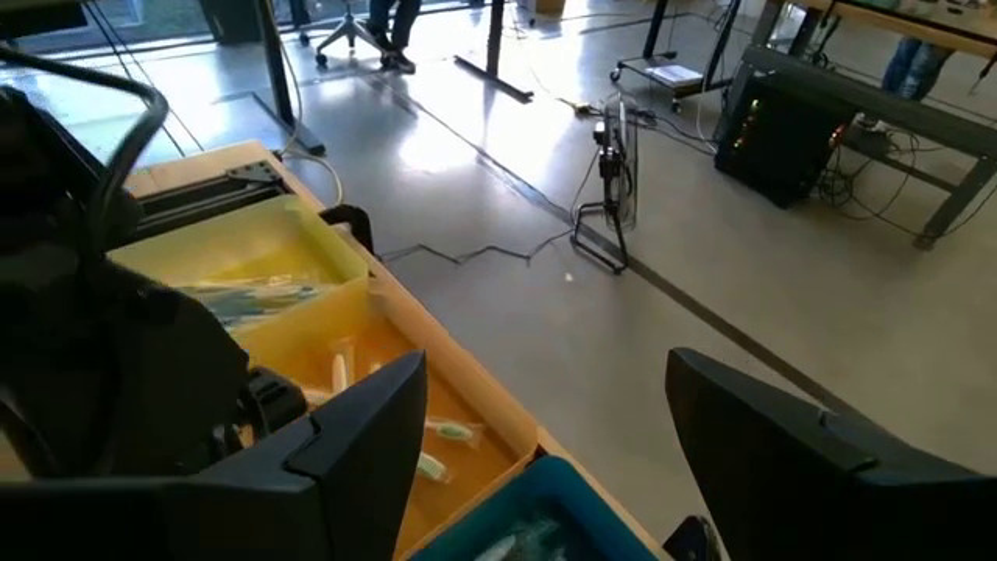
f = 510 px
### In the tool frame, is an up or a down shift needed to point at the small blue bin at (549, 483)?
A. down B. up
A.

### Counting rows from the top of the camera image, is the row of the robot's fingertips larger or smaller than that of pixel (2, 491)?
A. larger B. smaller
B.

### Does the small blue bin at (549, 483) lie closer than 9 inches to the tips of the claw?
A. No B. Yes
A.

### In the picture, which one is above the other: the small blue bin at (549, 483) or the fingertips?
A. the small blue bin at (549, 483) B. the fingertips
B.

